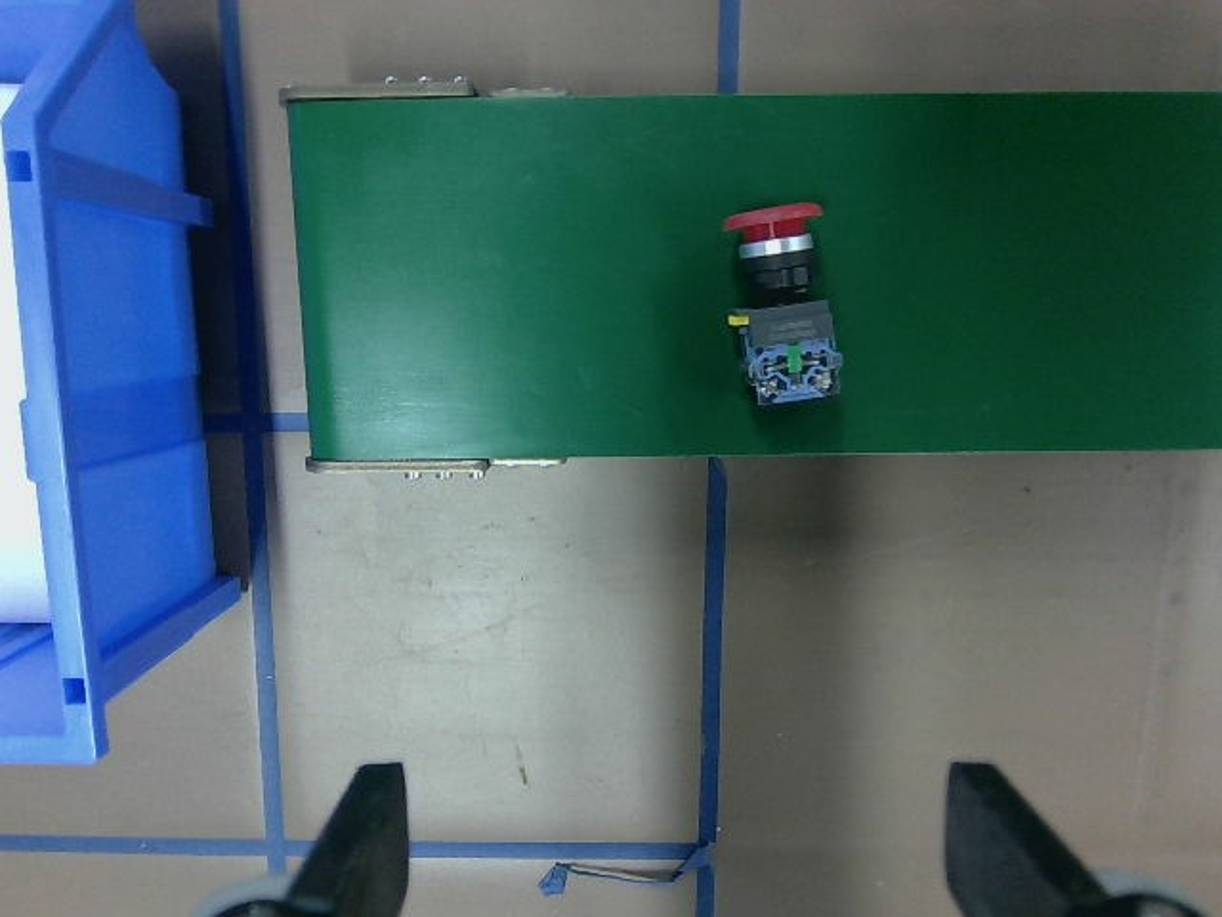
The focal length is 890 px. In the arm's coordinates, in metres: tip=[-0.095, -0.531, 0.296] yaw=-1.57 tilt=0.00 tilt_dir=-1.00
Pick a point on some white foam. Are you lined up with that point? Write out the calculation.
White foam: at (23, 577)
Spot straight below the gripper: (642, 507)
Offset right in the picture ≈ -0.308 m
Offset up in the picture ≈ -0.025 m
Picture right, in the arm's axes = (cos(yaw), sin(yaw)) = (cos(-1.57), sin(-1.57)) = (0.001, -1.000)
Picture up, in the arm's axes = (-sin(yaw), cos(yaw)) = (1.000, 0.001)
Move = offset right × picture right + offset up × picture up = -0.308 × (0.001, -1.000) + (-0.025) × (1.000, 0.001) = (-0.025, 0.308) m
Goal = tip + move = (-0.095, -0.531) + (-0.025, 0.308) = (-0.120, -0.223) m
Distance to move = √((-0.025)² + 0.308²) = 0.309 m
Lined up (within 0.02 m)? 0.309 ≥ 0.02, so no
